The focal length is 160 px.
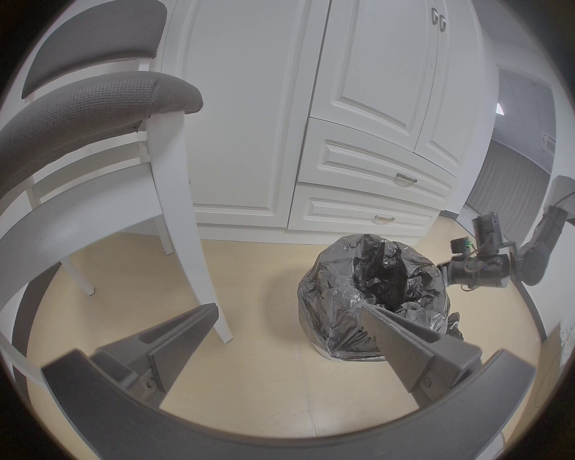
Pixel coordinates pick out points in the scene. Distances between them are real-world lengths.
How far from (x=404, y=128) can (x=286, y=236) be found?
0.562 m

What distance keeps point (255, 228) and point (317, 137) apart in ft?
1.163

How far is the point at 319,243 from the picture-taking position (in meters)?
0.636

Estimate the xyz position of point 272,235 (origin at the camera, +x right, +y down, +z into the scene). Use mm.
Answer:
(-55, 20, 583)

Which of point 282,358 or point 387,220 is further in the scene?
point 387,220

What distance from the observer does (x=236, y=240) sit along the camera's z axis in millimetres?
575

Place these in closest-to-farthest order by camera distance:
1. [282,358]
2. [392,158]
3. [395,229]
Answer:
1. [282,358]
2. [392,158]
3. [395,229]

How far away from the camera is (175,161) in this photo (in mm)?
86

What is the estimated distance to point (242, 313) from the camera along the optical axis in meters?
0.370

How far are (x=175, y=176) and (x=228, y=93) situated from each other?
35.8 cm

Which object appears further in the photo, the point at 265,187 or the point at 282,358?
the point at 265,187

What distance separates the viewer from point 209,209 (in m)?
0.473

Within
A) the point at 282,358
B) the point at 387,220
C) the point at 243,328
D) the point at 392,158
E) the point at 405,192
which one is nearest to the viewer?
the point at 282,358

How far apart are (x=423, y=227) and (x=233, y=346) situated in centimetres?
96.0

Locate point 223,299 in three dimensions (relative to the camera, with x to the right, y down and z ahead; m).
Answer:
(-0.176, 0.191, 0.390)

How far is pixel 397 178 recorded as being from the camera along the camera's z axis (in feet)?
1.516

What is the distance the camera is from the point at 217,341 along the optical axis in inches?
11.69

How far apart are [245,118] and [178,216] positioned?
35.0cm

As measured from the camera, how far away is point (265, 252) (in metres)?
0.563

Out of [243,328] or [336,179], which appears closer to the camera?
[243,328]

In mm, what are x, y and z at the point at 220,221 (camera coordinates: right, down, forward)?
(-228, -32, 504)

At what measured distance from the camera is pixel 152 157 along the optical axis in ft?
0.240

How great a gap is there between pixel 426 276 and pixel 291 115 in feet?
1.513
